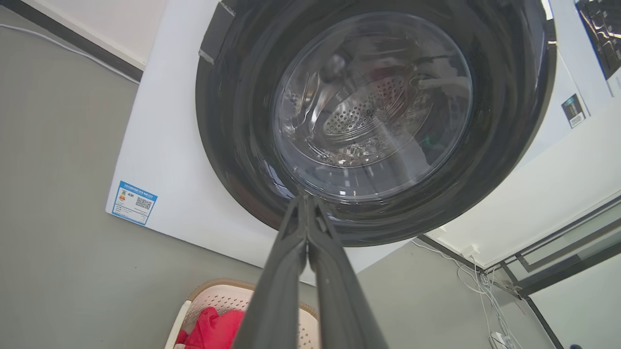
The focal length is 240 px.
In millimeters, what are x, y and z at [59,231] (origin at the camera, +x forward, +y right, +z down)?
(422, -464, 121)

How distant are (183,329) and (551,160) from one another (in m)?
1.388

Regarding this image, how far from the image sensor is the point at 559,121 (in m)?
0.369

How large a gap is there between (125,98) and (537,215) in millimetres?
1887

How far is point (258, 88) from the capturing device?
310 mm

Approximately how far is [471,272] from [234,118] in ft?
5.379

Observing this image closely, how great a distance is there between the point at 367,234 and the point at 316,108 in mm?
262

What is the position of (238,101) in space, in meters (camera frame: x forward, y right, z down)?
(0.311, -0.090, -0.088)

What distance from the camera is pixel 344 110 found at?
0.381 meters

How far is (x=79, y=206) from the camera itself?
0.473m

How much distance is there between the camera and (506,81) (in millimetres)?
298

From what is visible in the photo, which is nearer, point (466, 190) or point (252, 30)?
point (252, 30)

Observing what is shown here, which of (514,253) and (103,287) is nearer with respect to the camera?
(103,287)

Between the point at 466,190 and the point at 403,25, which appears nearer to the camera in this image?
the point at 403,25

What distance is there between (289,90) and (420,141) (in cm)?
24.1

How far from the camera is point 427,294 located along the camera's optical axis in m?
0.973

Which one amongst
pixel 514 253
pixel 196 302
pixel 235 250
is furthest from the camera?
pixel 514 253

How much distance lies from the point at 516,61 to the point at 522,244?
151.4 cm

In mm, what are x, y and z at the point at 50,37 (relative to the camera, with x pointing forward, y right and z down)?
(757, -884, -452)

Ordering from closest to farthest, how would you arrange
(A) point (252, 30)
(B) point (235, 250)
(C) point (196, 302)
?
(A) point (252, 30), (C) point (196, 302), (B) point (235, 250)

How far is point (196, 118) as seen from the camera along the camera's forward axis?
0.346 metres

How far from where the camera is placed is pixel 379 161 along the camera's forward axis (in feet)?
1.443

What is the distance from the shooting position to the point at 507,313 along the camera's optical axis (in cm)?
127.2
